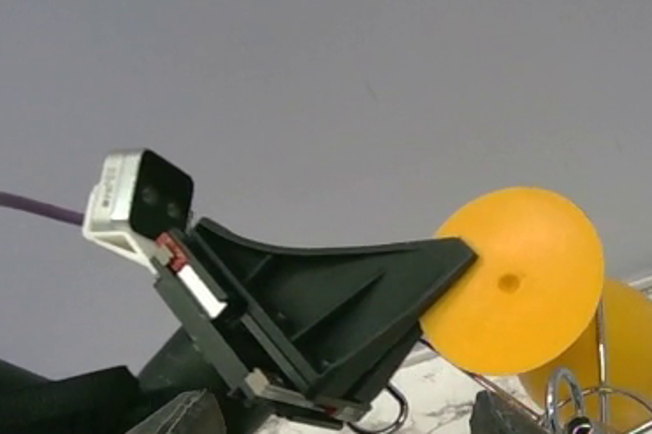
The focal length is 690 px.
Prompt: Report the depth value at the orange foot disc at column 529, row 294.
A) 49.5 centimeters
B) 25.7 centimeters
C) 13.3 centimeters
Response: B

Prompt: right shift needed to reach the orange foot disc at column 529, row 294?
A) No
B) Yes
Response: B

